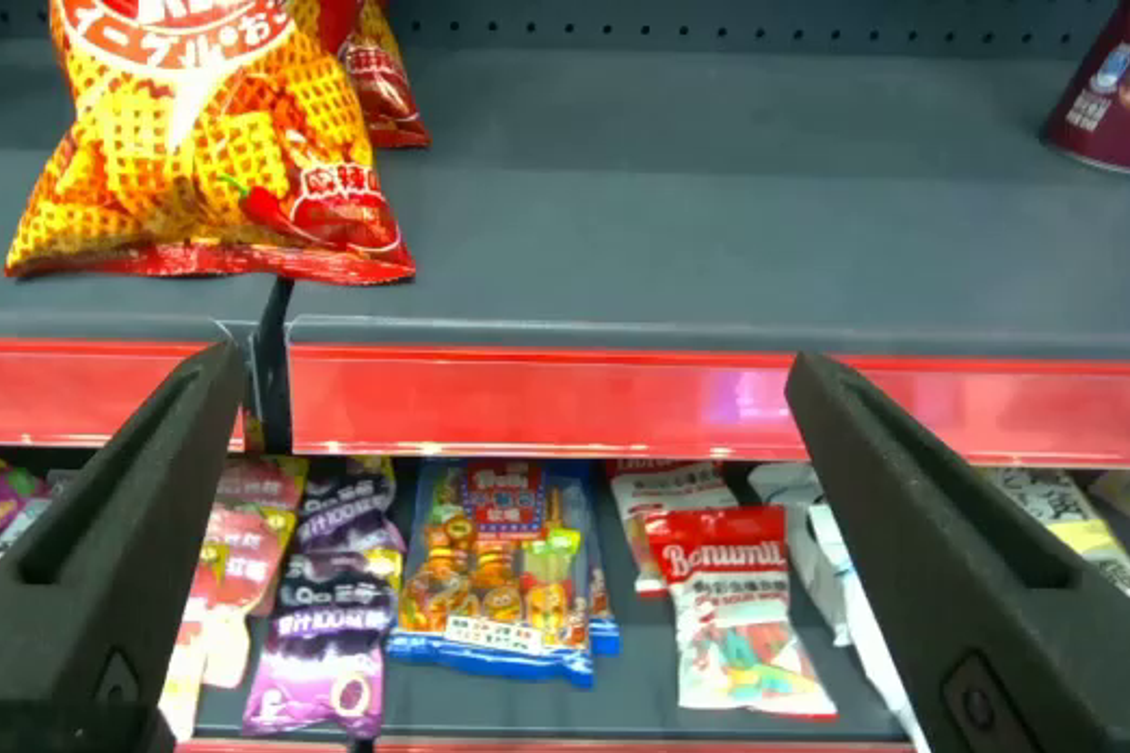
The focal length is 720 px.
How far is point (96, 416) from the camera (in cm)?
25.0
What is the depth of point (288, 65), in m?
0.239
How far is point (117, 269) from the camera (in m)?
0.261
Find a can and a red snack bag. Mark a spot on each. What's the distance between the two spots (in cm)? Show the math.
Can: at (1105, 117), depth ≈ 33.5 cm
Red snack bag: at (715, 544), depth ≈ 59.1 cm
Offset in the image plane ≈ 26.6 cm
Depth offset = 59.1 − 33.5 = 25.6 cm
Total distance = √(offset in the image plane² + depth offset²) = √(26.6² + 25.6²) = 36.9 cm
